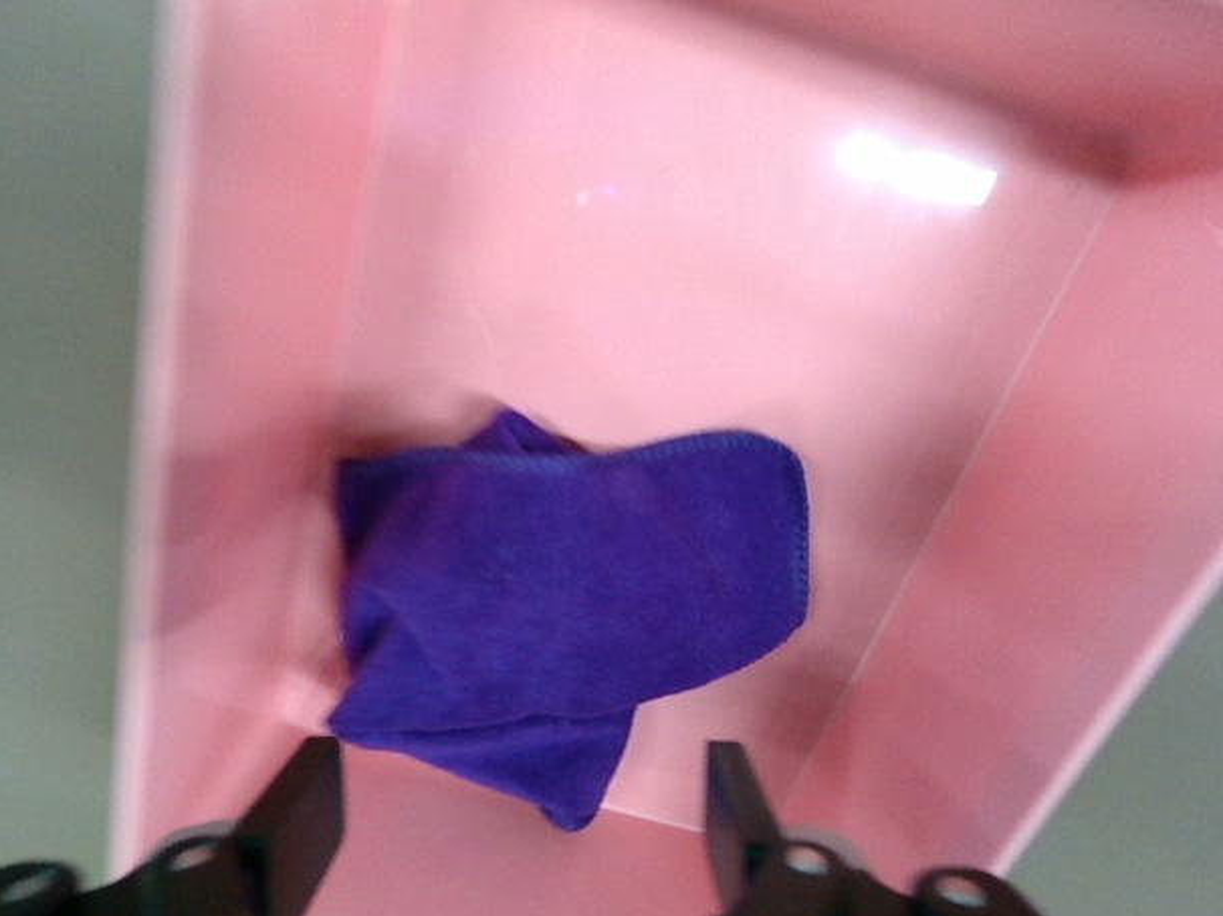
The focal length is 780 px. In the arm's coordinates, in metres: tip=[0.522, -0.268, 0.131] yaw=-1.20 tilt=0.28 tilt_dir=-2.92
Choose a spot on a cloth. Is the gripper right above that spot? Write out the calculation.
Cloth: pixel (568, 594)
Spot straight below the gripper: (558, 550)
Error right in the picture ≈ 0.003 m
Error up in the picture ≈ -0.016 m
Picture right, in the arm's axes = (cos(yaw), sin(yaw)) = (cos(-1.20), sin(-1.20)) = (0.362, -0.932)
Picture up, in the arm's axes = (-sin(yaw), cos(yaw)) = (0.932, 0.362)
Move = error right * picture right + error up * picture up = 0.003 * (0.362, -0.932) + (-0.016) * (0.932, 0.362) = (-0.014, -0.009) m
Goal = tip + move = (0.522, -0.268) + (-0.014, -0.009) = (0.508, -0.277) m
Length of the move = sqrt((-0.014)^2 + (-0.009)^2) = 0.017 m
Lined up (within 0.02 m)? 0.017 < 0.02, so yes
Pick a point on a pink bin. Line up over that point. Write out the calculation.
Pink bin: pixel (981, 505)
Spot straight below the gripper: (558, 550)
Error right in the picture ≈ 0.143 m
Error up in the picture ≈ 0.011 m
Picture right, in the arm's axes = (cos(yaw), sin(yaw)) = (cos(-1.20), sin(-1.20)) = (0.362, -0.932)
Picture up, in the arm's axes = (-sin(yaw), cos(yaw)) = (0.932, 0.362)
Move = error right * picture right + error up * picture up = 0.143 * (0.362, -0.932) + 0.011 * (0.932, 0.362) = (0.062, -0.129) m
Goal = tip + move = (0.522, -0.268) + (0.062, -0.129) = (0.584, -0.397) m
Length of the move = sqrt(0.062^2 + (-0.129)^2) = 0.143 m
Already lined up (within 0.02 m)? 0.143 >= 0.02, so no
